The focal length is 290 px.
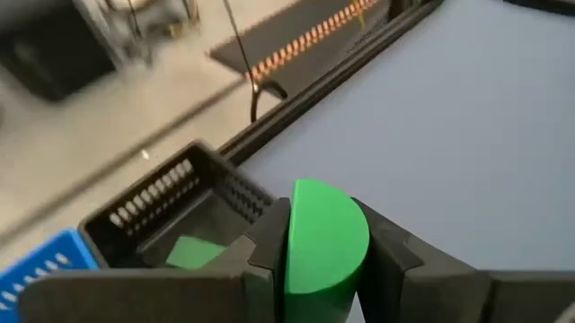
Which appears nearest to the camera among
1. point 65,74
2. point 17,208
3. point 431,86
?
point 431,86

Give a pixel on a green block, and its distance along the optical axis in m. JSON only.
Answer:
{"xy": [325, 241], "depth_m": 0.077}

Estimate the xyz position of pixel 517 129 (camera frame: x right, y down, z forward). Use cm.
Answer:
(23.0, -3.5, 29.1)

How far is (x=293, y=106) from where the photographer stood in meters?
0.321

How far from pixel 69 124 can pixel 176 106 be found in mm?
641

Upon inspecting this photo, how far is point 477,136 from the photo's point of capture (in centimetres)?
29.0

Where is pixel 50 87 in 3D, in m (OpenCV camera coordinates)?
(-1.464, -0.471, 1.760)

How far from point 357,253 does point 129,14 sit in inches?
100.39

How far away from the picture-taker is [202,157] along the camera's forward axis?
10.13 inches

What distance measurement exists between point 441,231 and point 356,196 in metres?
0.074

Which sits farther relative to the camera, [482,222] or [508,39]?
[508,39]

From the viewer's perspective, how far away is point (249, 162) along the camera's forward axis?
0.982 feet

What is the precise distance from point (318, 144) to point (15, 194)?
175.5cm

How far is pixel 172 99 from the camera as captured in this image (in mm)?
1722

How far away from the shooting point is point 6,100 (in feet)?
6.233

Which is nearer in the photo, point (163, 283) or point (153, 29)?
point (163, 283)

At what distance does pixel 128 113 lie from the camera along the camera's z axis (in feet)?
5.546

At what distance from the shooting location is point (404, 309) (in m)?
0.060
